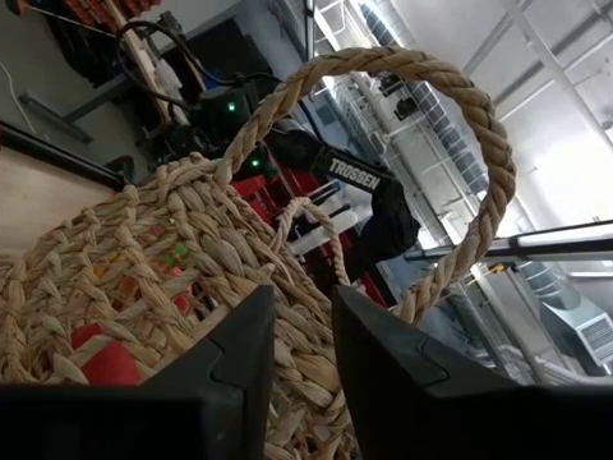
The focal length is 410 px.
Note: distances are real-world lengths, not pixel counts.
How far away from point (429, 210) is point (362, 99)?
1.322 meters

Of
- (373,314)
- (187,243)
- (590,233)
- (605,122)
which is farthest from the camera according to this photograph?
(605,122)

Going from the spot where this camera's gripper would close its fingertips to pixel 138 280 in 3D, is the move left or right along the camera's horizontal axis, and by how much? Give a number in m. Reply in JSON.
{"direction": "left", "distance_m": 0.069}

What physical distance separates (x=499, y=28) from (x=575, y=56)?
1.670ft

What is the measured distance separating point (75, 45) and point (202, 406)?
3634 millimetres

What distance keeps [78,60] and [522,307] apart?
4252 millimetres

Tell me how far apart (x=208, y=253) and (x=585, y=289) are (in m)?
4.040

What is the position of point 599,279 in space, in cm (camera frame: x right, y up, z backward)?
(220.1, -37.3, -330.0)

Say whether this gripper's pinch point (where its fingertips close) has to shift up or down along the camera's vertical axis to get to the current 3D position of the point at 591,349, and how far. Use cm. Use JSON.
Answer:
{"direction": "down", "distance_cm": 86.5}

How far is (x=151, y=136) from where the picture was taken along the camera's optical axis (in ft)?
11.108

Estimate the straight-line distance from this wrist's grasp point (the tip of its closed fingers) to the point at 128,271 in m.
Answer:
0.094

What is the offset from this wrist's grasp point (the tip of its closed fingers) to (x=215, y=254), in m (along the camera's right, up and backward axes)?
(-0.041, 0.009, -0.069)

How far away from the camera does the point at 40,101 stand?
2.097m

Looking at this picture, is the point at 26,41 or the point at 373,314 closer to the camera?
the point at 373,314

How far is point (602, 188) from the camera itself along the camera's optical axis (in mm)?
2612

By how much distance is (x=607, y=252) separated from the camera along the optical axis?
184.8cm

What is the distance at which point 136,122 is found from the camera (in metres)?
3.499

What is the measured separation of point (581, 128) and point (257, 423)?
303.4 centimetres

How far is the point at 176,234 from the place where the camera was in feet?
0.597

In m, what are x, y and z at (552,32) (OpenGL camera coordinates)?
(1.356, 1.096, -2.412)

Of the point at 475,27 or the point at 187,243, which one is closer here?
the point at 187,243

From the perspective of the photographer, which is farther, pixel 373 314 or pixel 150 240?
pixel 150 240

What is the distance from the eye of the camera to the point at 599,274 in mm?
3280

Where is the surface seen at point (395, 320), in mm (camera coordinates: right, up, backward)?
(18, -18, -85)

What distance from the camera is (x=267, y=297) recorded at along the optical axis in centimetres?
9.5

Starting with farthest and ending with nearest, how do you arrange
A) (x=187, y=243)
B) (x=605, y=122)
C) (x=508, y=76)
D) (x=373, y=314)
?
(x=508, y=76) > (x=605, y=122) > (x=187, y=243) > (x=373, y=314)

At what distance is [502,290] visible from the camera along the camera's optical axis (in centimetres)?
393.2
